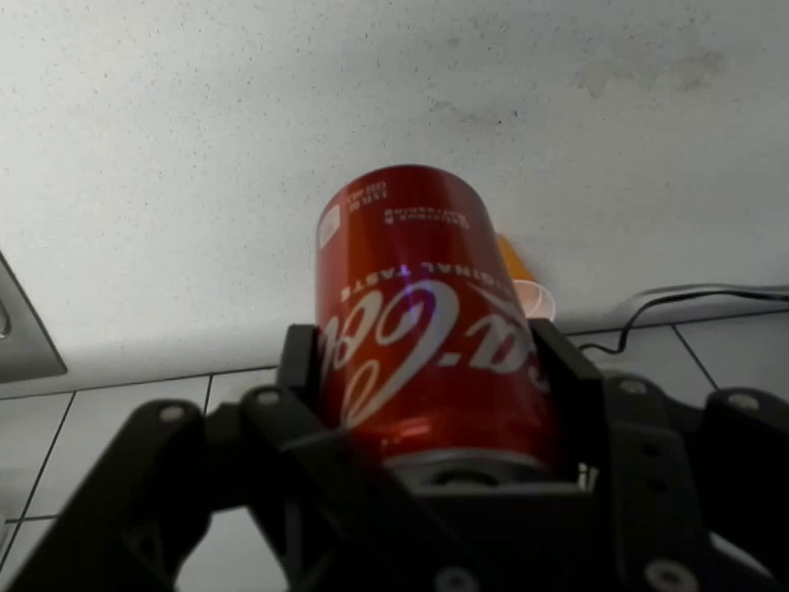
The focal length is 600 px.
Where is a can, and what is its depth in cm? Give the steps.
Pixel: (413, 246)
Endpoints: (319, 354), (523, 310)
Size in pixels = √((523 - 319)² + (354 - 310)²) = 209 px
True size ≈ 5.1 cm
Distance from the camera = focal length × true size / size in pixels = 600 × 5.1 / 209 = 14.6 cm
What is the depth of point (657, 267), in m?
0.723
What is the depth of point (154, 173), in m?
0.645
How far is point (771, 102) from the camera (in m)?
0.595
